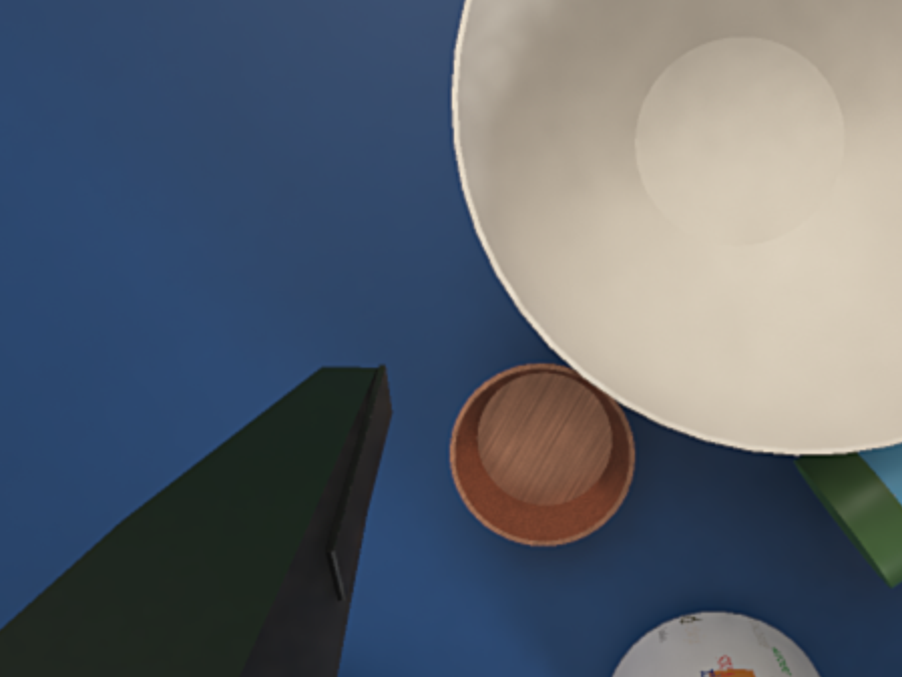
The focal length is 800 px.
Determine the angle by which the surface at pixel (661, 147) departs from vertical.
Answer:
Approximately 90 degrees
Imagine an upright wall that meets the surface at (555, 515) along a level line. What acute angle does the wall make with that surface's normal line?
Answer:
Approximately 73 degrees
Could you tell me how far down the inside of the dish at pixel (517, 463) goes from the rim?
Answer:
Approximately 20 mm
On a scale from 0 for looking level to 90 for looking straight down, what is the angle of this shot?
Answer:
Approximately 79 degrees
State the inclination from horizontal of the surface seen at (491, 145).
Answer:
Approximately 70 degrees
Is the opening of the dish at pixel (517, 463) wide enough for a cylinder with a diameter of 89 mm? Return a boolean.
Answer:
False
